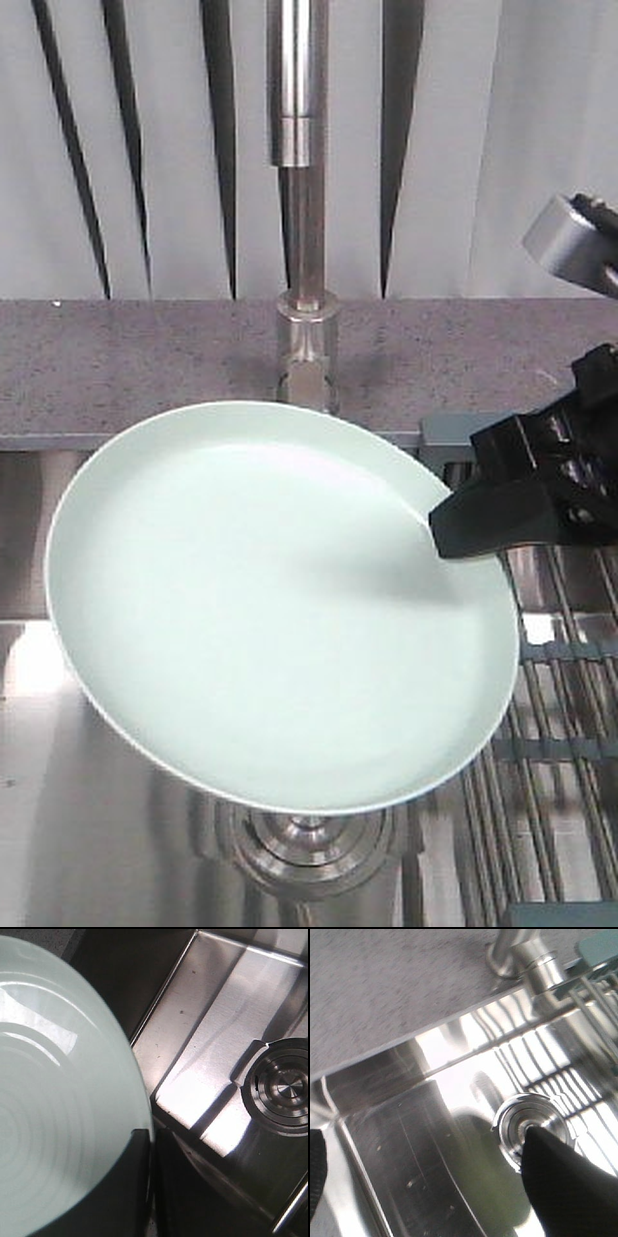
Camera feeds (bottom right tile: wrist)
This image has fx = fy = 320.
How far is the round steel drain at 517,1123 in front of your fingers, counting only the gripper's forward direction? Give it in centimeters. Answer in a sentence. The forward offset of the round steel drain at 517,1123 from the gripper's fingertips along the approach axis is 33.5 cm.
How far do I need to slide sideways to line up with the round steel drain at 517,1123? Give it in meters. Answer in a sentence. The side offset from the fingertips to the round steel drain at 517,1123 works out to 0.151 m right.
